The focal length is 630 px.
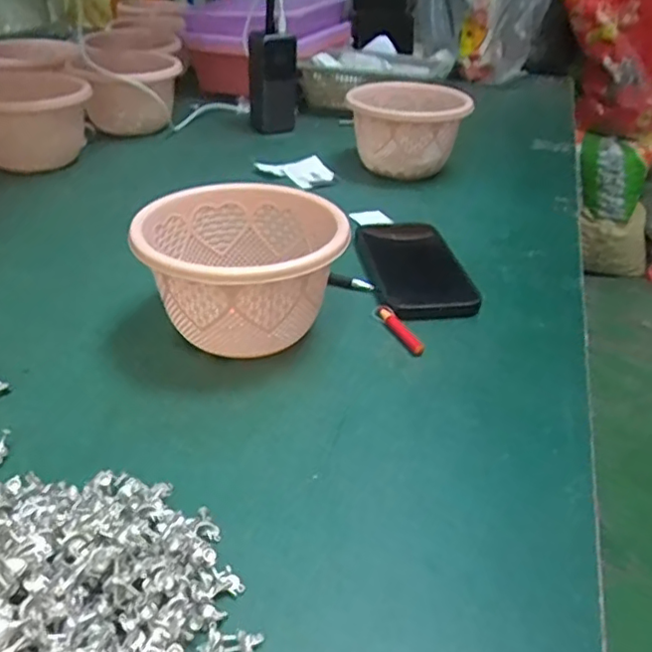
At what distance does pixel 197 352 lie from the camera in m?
0.45

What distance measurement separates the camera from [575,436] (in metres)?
0.40

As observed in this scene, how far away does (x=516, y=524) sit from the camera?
342mm

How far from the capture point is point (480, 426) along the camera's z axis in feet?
1.33

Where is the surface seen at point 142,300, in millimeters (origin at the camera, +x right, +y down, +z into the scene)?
(-144, -20, 495)

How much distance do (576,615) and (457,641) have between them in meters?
0.06

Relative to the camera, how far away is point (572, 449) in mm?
388

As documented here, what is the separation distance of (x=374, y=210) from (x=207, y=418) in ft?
1.12

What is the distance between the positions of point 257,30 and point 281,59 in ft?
0.16

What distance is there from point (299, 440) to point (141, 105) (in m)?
0.56

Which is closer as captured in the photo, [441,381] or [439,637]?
[439,637]

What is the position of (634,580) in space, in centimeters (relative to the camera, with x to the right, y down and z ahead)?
(54.8, 45.3, 112.2)

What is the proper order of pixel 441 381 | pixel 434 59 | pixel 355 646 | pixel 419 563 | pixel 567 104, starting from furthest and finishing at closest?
1. pixel 434 59
2. pixel 567 104
3. pixel 441 381
4. pixel 419 563
5. pixel 355 646

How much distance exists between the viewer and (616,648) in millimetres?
1012

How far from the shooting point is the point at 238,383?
16.76 inches

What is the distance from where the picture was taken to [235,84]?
3.025 ft

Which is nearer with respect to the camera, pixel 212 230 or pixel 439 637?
pixel 439 637

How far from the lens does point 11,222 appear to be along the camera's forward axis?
0.62 meters

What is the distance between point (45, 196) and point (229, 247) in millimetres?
292

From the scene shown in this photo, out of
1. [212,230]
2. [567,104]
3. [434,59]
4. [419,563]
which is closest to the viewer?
[419,563]

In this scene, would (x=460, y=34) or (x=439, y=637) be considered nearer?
(x=439, y=637)

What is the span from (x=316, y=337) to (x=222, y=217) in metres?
0.12

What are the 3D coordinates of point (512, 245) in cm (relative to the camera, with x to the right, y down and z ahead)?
(18.1, -7.7, 61.2)
